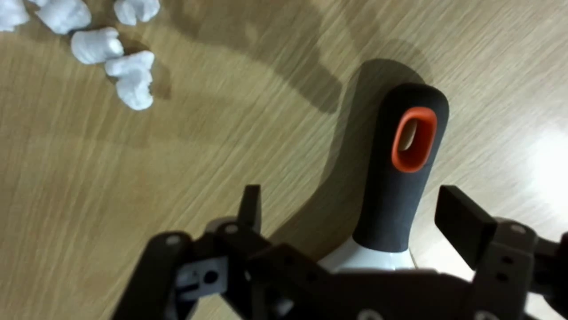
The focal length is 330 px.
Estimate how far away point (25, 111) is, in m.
0.226
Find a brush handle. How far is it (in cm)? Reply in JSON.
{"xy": [415, 102], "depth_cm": 17.1}
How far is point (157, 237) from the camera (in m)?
0.108
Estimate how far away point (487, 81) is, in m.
0.189
